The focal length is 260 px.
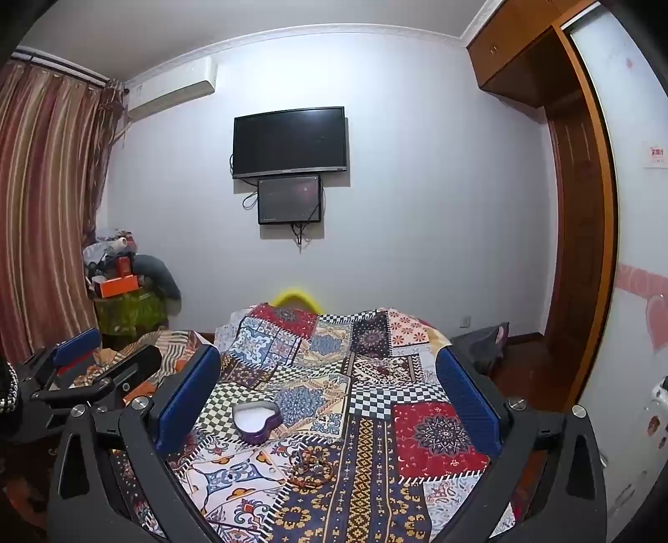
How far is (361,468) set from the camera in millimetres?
294

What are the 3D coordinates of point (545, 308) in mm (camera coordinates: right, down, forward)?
(1864, 272, 1589)

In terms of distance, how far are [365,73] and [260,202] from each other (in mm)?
1166

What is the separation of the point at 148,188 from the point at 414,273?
2074mm

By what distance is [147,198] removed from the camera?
159.8cm

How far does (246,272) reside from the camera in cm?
167.2

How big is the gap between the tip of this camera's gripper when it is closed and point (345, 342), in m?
0.80

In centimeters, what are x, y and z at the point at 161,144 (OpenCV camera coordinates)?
(-127.7, -102.6, 151.2)

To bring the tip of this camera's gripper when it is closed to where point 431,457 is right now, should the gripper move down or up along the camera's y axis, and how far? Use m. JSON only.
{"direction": "down", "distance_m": 0.245}

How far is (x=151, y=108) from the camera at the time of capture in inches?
55.53

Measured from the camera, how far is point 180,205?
5.247ft

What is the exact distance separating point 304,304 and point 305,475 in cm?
137.4

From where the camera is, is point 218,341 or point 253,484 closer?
point 253,484

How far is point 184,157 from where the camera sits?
5.018 feet

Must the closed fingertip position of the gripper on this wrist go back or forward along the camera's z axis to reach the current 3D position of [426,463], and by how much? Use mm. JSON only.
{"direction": "forward", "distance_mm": 163}

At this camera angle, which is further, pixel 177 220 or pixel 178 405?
pixel 177 220

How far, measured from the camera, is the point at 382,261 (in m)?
1.61

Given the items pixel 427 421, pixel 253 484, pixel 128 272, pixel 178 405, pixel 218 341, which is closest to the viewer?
pixel 178 405

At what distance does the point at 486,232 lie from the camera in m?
1.53

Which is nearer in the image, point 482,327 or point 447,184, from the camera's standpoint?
point 447,184

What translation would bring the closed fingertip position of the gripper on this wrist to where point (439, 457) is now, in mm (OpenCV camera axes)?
(176, 246, 169)

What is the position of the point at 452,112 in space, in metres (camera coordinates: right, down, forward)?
(0.883, -1.138, 1.374)

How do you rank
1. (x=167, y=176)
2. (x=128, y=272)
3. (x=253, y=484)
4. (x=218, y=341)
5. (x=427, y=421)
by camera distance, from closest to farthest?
1. (x=253, y=484)
2. (x=427, y=421)
3. (x=218, y=341)
4. (x=128, y=272)
5. (x=167, y=176)

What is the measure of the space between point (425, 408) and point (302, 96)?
179.5cm

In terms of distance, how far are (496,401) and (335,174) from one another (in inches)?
63.00

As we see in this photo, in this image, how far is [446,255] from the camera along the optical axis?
157.9 cm

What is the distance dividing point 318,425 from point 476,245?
5.343ft
